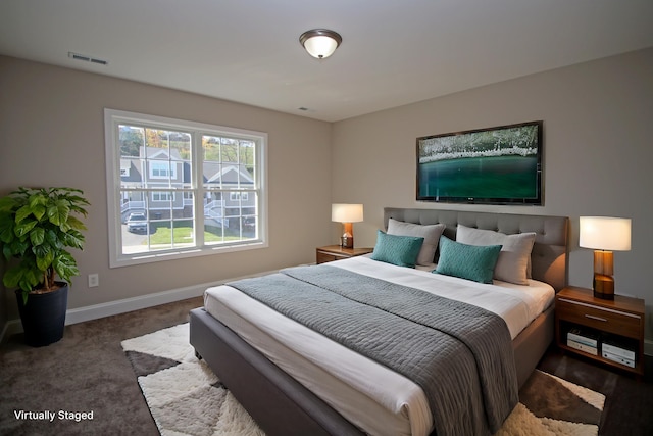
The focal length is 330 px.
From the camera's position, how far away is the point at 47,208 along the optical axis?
269 cm

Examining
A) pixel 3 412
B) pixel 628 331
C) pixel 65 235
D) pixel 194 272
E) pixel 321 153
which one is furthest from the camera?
pixel 321 153

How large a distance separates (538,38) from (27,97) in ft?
14.1

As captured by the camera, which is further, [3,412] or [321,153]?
[321,153]

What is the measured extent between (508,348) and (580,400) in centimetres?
71

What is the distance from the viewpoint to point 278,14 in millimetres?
2170

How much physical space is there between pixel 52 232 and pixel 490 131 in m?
4.21

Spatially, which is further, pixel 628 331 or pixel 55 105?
pixel 55 105

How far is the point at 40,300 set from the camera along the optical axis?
275 centimetres

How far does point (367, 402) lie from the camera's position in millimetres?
1402

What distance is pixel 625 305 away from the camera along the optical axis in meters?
2.47

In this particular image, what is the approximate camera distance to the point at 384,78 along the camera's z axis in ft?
10.9

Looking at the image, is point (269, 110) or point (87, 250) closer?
point (87, 250)

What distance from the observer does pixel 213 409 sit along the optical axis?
205cm

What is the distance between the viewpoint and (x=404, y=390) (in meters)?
1.36

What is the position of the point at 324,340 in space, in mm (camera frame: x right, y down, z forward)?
(-8, 653, 1772)

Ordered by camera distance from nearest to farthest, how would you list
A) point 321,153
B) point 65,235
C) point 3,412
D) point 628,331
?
1. point 3,412
2. point 628,331
3. point 65,235
4. point 321,153

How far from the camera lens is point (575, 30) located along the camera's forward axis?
2.34 metres

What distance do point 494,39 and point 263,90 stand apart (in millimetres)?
2341

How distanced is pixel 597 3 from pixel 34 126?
445cm

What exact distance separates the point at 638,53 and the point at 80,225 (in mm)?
4934

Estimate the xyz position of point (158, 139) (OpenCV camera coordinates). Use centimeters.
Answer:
(-194, -91, 383)

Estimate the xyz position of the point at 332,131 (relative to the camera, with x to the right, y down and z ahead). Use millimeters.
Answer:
(92, -1419, 5434)
